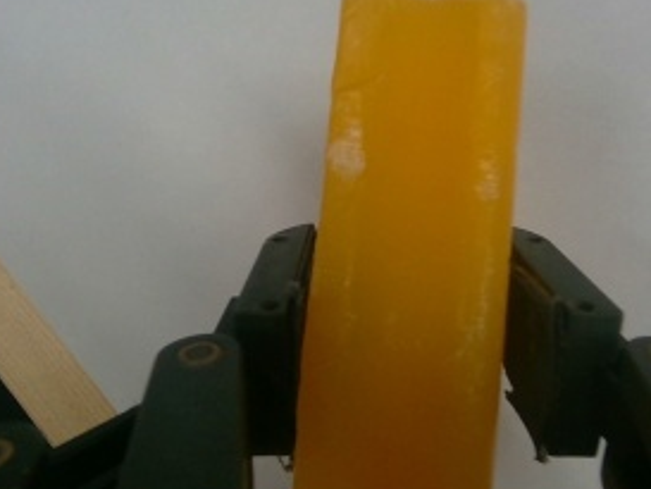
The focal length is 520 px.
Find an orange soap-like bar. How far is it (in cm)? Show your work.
Pixel: (406, 296)
Opposite edges: (315, 248), (506, 263)
Size in pixels = sqrt((506 - 315)^2 + (263 - 248)^2) = 192 px
Real size: about 3.0 cm
Depth = focal length * real size / size in pixels = 520 * 3.0 / 192 = 8.1 cm
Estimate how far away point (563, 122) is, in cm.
14.3
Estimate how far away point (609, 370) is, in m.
0.073
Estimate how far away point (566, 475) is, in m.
0.137
